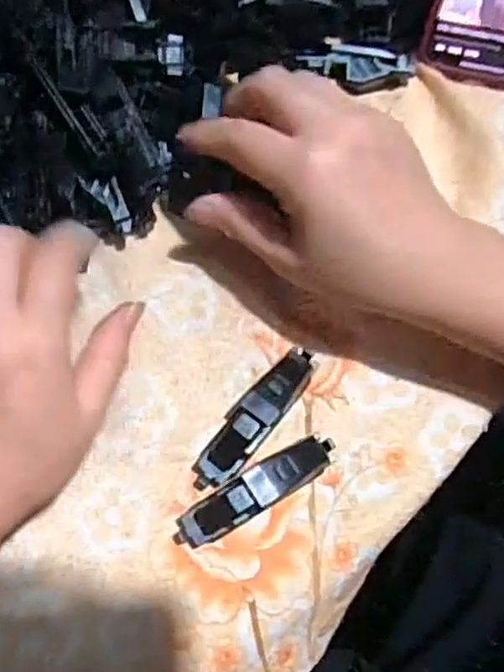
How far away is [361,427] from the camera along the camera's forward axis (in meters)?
0.324

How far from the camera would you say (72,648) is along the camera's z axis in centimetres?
27.6

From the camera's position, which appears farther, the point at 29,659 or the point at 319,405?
the point at 319,405

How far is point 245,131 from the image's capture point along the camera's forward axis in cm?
28.1

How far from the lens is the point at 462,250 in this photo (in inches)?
11.40

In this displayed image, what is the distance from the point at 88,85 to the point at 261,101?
8.6 cm

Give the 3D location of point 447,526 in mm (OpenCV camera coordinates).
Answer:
(129, 128, 444)

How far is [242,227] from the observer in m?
0.305

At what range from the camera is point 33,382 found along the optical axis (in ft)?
0.789

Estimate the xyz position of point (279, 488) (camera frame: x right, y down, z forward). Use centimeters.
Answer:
(1.2, 6.9, 29.1)

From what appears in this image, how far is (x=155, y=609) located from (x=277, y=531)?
0.217ft

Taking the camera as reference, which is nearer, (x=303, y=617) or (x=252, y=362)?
(x=303, y=617)

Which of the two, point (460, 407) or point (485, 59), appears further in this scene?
point (485, 59)

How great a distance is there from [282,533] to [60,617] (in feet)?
0.353

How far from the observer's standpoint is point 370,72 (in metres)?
0.381

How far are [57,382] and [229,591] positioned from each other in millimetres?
125

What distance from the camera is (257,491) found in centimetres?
28.9

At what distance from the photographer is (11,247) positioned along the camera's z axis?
25.3cm

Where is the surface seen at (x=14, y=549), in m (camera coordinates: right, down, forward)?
(-0.109, 0.098, 0.286)

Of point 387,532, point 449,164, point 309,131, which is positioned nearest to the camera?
point 309,131

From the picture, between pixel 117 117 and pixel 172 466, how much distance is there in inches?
6.72

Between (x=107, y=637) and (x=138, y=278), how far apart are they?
17.5cm

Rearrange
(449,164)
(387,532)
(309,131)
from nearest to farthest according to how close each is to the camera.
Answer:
(309,131), (387,532), (449,164)
